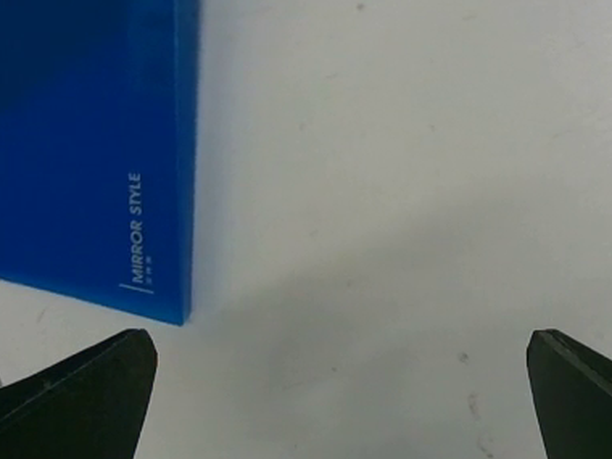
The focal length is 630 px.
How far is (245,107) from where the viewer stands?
0.290 m

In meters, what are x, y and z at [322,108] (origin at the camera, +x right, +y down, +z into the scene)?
(0.008, -0.052, 0.275)

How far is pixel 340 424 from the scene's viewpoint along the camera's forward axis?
0.289 m

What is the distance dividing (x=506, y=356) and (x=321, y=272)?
3.49 inches

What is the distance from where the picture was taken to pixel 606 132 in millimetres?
228

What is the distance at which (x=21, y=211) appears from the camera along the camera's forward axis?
1.126 feet

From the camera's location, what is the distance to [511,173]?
244 millimetres

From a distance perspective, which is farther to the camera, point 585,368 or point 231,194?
point 231,194

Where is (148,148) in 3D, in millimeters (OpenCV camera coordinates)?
(-70, -36, 294)

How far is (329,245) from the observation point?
0.281 m

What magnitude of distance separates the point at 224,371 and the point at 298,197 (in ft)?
0.315

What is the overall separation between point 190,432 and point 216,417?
0.019 metres

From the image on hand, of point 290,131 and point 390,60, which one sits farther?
point 290,131

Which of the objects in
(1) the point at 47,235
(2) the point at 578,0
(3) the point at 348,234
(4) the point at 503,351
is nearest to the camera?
(2) the point at 578,0

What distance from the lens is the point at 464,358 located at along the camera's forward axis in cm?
26.0

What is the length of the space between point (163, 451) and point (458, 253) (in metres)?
0.192

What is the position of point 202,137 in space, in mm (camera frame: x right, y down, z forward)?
(-48, -42, 301)

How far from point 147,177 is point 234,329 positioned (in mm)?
81

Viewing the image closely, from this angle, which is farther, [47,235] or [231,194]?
[47,235]

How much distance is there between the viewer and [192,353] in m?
0.319

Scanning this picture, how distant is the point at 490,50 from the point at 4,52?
240 mm

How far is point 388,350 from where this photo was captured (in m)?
0.274

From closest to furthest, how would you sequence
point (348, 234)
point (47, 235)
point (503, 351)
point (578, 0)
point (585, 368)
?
point (585, 368)
point (578, 0)
point (503, 351)
point (348, 234)
point (47, 235)
